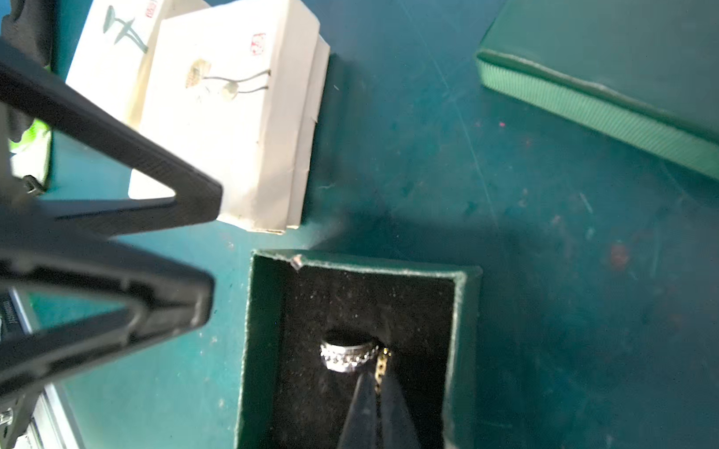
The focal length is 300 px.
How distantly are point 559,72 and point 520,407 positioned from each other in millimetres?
97

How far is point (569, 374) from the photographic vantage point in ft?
0.293

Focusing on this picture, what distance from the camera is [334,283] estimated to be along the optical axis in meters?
0.124

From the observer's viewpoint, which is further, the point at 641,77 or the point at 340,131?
the point at 340,131

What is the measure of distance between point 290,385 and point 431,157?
10.9 cm

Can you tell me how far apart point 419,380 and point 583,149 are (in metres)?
0.092

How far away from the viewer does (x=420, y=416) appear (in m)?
0.103

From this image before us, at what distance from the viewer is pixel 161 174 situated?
93 millimetres

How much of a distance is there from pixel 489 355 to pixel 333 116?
116 millimetres

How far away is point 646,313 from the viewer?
0.082 meters

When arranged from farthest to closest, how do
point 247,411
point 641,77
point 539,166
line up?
point 247,411, point 539,166, point 641,77

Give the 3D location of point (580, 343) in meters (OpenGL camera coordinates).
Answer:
(0.069, -0.035, -0.089)

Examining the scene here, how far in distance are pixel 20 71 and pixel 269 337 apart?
0.106m

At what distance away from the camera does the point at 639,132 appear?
0.080 meters

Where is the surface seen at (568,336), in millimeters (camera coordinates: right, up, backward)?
(66, -33, -91)

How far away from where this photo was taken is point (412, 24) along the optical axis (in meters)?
0.129

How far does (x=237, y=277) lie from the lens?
0.536ft

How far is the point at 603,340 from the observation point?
0.086 m

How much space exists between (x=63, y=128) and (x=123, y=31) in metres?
0.134

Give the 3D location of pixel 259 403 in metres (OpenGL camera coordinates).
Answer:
(-0.043, -0.072, -0.127)

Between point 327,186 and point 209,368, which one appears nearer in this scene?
point 327,186

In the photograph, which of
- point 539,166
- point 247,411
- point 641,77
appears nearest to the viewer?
point 641,77

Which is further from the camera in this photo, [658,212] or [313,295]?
[313,295]
